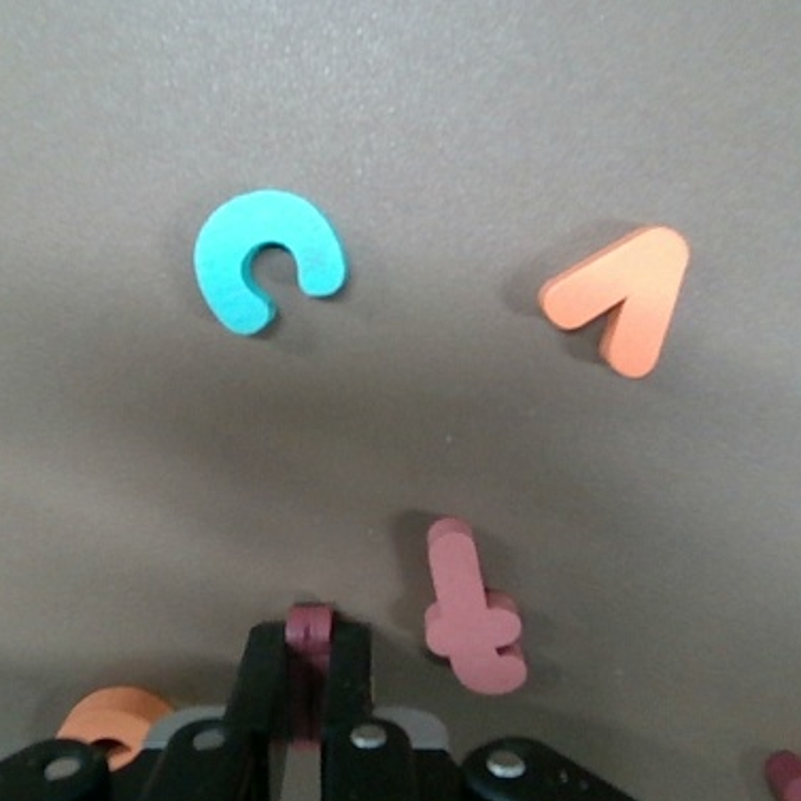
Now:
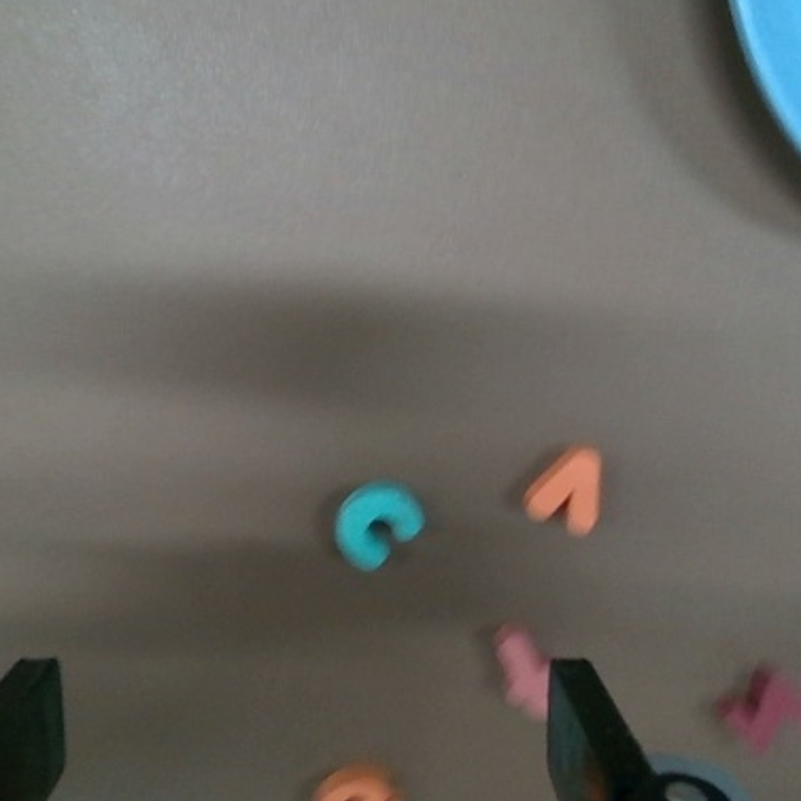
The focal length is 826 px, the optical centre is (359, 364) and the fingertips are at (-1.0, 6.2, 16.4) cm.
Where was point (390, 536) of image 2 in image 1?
[288, 282]
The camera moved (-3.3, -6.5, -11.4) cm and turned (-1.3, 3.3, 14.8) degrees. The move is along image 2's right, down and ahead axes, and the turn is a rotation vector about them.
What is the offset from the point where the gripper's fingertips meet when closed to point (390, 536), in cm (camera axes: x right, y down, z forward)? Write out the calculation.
Same point in image 1: (288, 282)
Lens distortion: small
Corrected for the turn = (288, 282) rotated by (1.3, -3.3, -14.8) degrees = (219, 290)
Shift in y = 290 − 536 = -246 px
Pixels from centre = 290 − 364 = -74 px
Depth = (focal length × move down − pixels from centre × move ahead) ÷ shift = (826 × (-6.5) − (-74) × (-11.4)) ÷ (-246) = (-5369 − 843.6) ÷ (-246) = -6212.6 ÷ (-246) = 25.3 cm
Right of the camera = (x − centre x) × depth ÷ focal length = (390 − 359) × 25.3 ÷ 826 = 0.9 cm
Down from the camera = (y − centre y) × depth ÷ focal length = (536 − 364) × 25.3 ÷ 826 = 5.3 cm
From the fingertips = (right, down, depth) − fingertips = (0.9, 5.3, 25.3) − (-1.0, 6.2, 16.4) = (1.9, -0.9, 8.9) cm
Between the fingers? no
